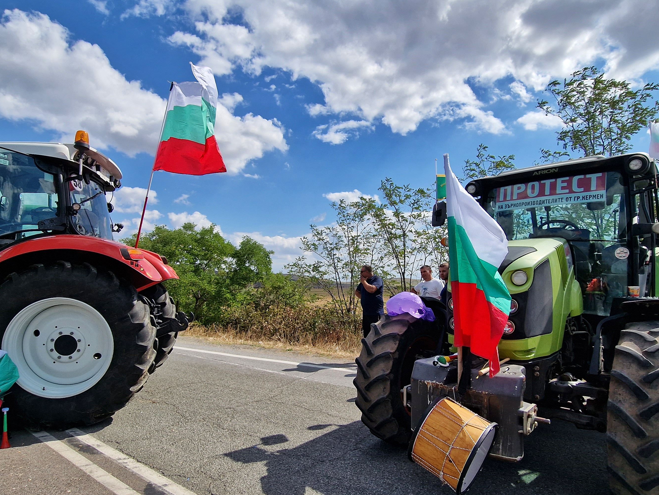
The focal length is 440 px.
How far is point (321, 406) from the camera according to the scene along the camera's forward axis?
471 centimetres

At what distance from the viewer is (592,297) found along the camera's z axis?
3.54 meters

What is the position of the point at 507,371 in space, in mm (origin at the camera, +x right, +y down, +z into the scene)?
(1044, 733, 2549)

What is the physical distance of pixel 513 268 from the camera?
9.63 ft

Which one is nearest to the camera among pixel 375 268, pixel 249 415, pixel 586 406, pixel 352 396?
pixel 586 406

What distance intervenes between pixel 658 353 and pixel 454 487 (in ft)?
4.34

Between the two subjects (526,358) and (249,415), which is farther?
(249,415)

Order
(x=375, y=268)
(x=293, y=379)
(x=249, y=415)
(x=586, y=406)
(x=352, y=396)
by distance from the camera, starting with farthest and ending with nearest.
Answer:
(x=375, y=268), (x=293, y=379), (x=352, y=396), (x=249, y=415), (x=586, y=406)

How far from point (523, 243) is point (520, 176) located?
0.81m

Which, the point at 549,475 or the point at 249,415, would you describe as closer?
the point at 549,475

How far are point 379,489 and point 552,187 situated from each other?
2.71m

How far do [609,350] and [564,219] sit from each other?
3.64 feet

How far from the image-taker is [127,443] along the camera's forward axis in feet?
11.8

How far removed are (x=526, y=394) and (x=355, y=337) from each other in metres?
7.81

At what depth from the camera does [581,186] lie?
3.60m

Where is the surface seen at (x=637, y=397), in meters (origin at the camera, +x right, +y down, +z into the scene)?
(1.59, 0.78, 2.23)

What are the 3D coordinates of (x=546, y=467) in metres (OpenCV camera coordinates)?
(1.55, 1.58, 3.07)

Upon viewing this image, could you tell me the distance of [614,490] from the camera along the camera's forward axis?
222cm

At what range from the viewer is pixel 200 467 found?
124 inches

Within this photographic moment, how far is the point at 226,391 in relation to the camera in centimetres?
538

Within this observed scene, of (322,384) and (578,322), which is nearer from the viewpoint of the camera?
(578,322)

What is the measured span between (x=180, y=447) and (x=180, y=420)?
714 mm

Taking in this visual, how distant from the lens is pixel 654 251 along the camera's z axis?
11.4ft
